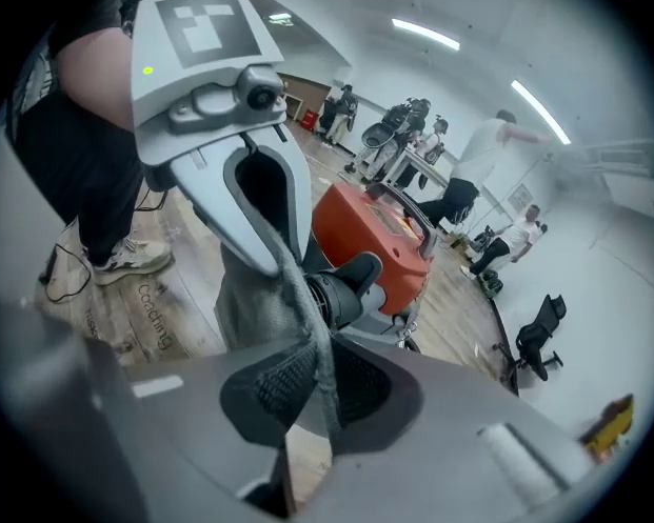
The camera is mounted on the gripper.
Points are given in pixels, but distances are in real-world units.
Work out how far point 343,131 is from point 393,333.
around 4.61 meters
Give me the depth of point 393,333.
around 0.23 meters
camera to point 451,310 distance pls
around 1.15 meters
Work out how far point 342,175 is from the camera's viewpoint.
around 1.91 meters
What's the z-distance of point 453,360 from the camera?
around 0.78 meters
